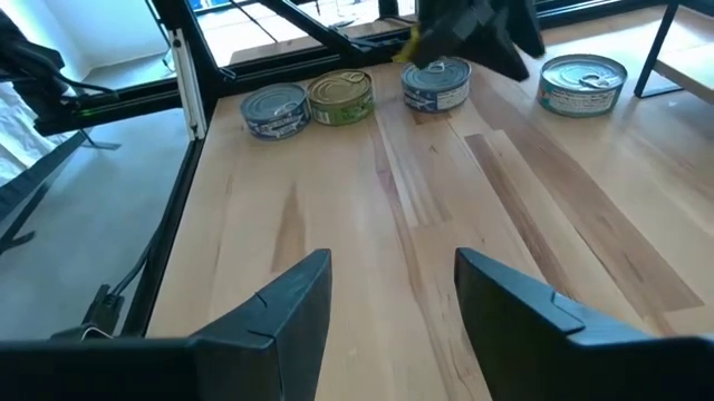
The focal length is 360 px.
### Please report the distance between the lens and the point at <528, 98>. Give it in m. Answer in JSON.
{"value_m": 0.437}

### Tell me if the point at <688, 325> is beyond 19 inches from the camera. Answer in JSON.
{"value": false}

